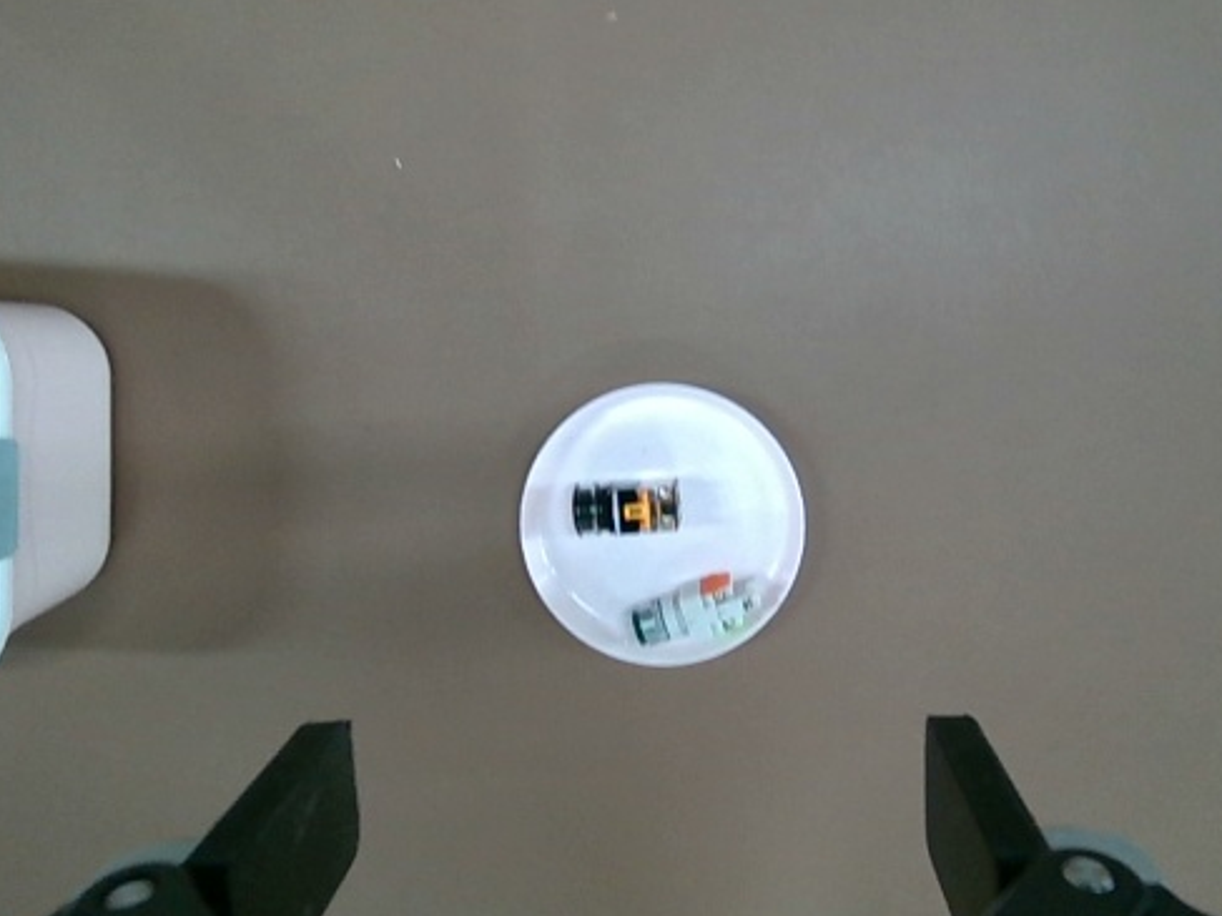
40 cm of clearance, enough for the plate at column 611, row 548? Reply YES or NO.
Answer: YES
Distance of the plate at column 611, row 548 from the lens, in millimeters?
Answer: 645 mm
